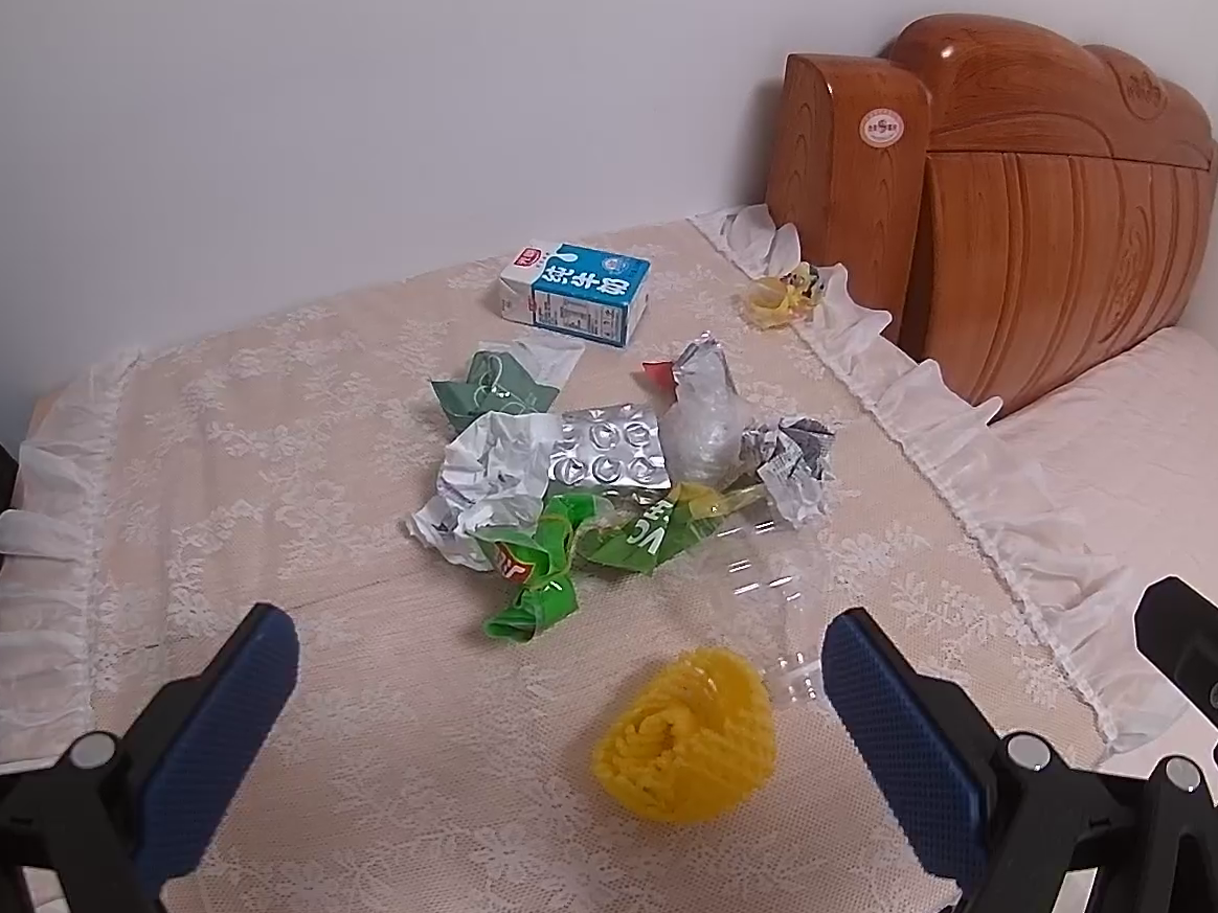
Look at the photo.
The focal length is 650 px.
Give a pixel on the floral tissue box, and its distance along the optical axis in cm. Floral tissue box not visible
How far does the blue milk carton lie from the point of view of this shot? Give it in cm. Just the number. 46.6
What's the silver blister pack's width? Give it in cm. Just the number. 6.4
